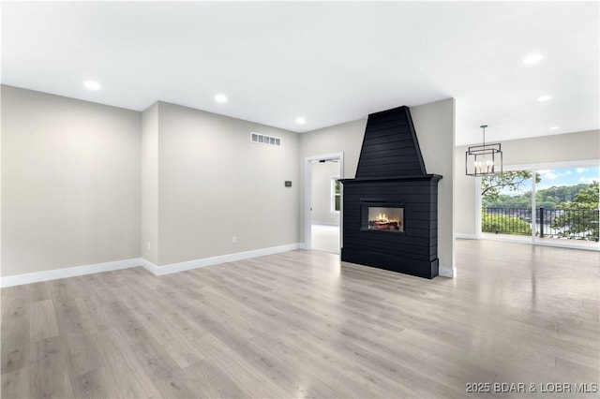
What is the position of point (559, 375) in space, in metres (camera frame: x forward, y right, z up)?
(1.93, 1.81, -1.23)

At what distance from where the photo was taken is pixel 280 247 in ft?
20.5

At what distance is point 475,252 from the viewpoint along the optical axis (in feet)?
20.5

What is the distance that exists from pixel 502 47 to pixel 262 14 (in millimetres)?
2467

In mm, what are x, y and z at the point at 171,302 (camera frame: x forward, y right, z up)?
(3262, -1524, -1225)

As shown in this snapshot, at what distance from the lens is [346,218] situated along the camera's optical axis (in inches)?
217

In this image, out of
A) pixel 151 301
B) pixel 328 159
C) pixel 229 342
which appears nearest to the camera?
pixel 229 342

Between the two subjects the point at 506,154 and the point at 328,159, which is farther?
the point at 506,154

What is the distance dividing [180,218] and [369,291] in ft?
10.7

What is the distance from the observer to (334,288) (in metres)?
3.80

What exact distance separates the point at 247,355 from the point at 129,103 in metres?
4.44

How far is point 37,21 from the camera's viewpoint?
8.00 feet

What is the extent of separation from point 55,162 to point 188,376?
4.11 metres

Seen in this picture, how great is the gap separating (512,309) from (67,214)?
243 inches

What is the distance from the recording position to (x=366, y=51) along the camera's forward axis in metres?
2.94

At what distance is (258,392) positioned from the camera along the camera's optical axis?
5.73 feet

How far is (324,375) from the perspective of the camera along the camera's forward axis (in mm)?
1927

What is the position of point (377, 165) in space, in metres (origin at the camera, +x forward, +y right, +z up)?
(5.05, 1.42, 0.63)

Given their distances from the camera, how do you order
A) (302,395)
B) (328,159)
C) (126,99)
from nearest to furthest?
(302,395)
(126,99)
(328,159)

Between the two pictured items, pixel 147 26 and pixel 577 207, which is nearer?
pixel 147 26

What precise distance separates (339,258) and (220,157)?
3.08m

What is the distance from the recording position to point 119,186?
479cm

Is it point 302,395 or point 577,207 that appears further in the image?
point 577,207
